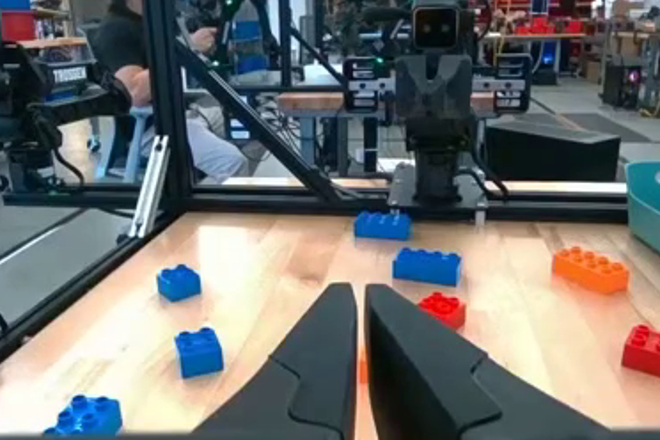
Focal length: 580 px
If I drag the red block at [652, 346] straight toward the small square blue block at [91, 416], which way does it move in the image, right or left?
[A] left
[B] right
Answer: A
In a mirror-image copy of this picture, where would the small square blue block at [91, 416] be relative to the red block at [652, 346]: left or right?
[A] right
[B] left
Answer: A
